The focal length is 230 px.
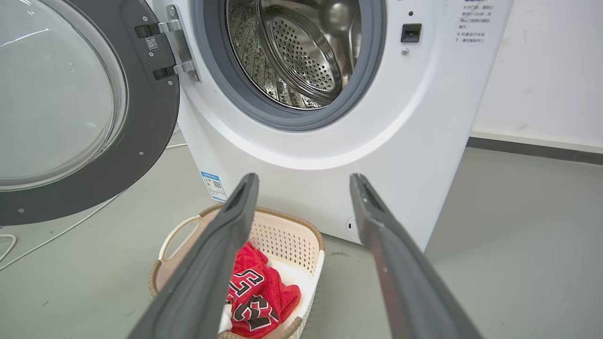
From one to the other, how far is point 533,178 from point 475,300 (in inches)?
20.63

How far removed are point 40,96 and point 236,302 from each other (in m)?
0.470

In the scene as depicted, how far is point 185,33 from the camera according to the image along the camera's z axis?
1.453 feet

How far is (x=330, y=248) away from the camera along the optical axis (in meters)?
0.605

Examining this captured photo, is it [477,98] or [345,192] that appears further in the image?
[345,192]

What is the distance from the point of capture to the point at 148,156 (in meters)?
0.488

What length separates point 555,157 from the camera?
776 millimetres

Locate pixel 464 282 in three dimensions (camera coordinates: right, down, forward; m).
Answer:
(0.366, 0.256, 0.501)

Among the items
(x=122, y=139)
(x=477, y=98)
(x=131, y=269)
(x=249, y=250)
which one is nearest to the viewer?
(x=477, y=98)

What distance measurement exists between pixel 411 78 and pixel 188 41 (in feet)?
1.360

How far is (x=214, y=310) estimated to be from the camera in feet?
0.212

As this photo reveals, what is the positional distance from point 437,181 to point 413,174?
38 millimetres

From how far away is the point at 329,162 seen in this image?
461 mm

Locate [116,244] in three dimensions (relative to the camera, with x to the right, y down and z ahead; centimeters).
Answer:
(-55.7, 23.6, 69.1)

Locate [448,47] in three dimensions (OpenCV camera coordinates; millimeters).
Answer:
(177, -143, 270)

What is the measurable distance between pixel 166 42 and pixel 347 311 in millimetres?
643

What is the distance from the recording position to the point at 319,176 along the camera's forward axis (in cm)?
48.5

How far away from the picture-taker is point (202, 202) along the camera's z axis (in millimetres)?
803

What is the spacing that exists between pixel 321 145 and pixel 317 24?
0.440 metres

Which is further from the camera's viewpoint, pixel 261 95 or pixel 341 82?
pixel 341 82

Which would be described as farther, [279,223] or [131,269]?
[131,269]

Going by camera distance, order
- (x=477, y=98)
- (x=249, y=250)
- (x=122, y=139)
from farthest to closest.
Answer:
(x=249, y=250)
(x=122, y=139)
(x=477, y=98)

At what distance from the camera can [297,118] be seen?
449 mm
